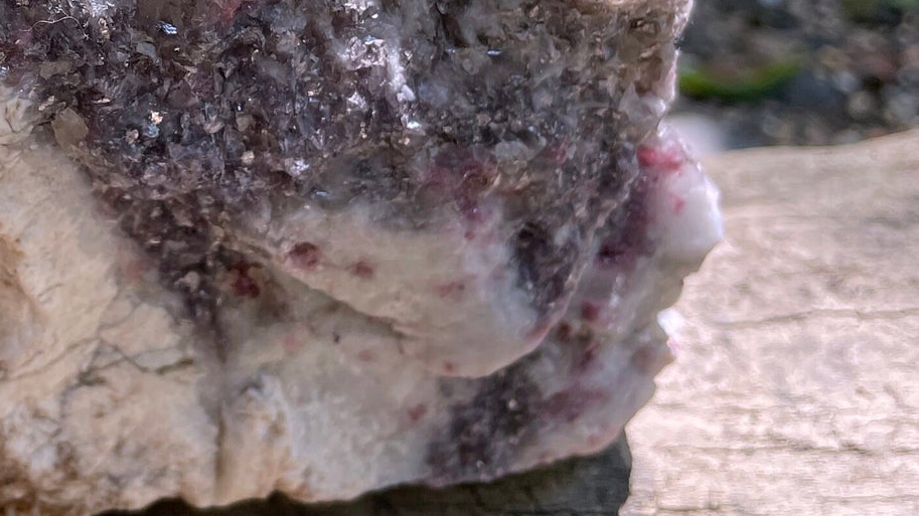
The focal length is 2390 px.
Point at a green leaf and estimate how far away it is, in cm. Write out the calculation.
Position in the image: (734, 80)
Endpoints: (677, 84), (801, 66)
Apparent span = sqrt((801 - 677)**2 + (84 - 66)**2) = 125 px
Real span ~ 4.5 cm
Depth = focal length * real span / apparent span = 2390 * 4.5 / 125 = 86.0 cm
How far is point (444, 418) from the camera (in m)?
0.50
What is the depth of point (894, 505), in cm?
52.2
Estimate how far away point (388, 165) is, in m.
0.45
